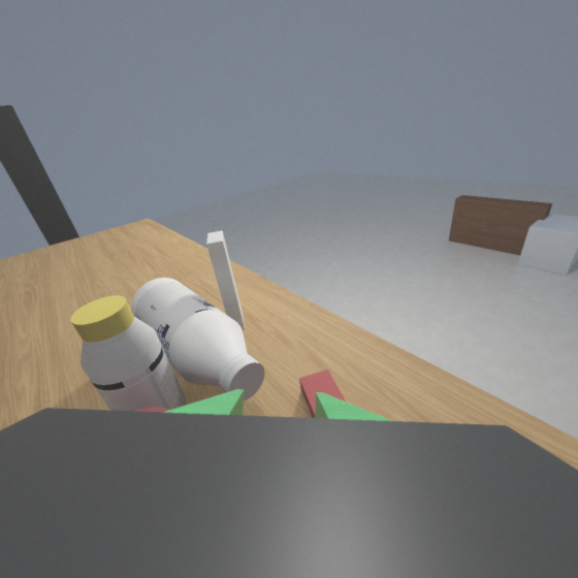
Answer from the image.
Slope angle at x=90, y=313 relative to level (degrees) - 0°
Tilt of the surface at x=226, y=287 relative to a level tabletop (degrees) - 90°
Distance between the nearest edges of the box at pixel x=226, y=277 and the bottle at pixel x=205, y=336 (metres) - 0.010 meters
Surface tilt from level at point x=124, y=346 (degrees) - 63°
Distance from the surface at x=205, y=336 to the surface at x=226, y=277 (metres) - 0.074 meters
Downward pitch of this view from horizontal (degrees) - 30°
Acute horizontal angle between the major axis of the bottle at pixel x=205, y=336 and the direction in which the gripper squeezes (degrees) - 47°
